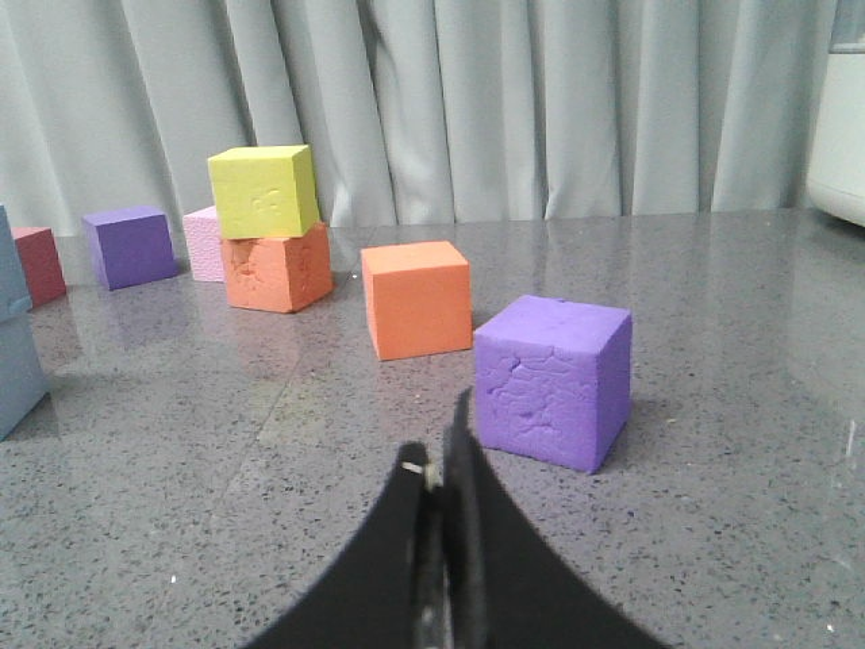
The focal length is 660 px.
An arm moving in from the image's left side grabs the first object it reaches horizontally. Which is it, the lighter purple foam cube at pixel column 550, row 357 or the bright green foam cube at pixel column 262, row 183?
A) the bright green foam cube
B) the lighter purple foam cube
A)
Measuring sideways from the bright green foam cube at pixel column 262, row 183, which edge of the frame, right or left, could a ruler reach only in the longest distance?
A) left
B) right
B)
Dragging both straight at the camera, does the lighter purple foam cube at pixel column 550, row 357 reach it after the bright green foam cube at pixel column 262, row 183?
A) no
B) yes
A)
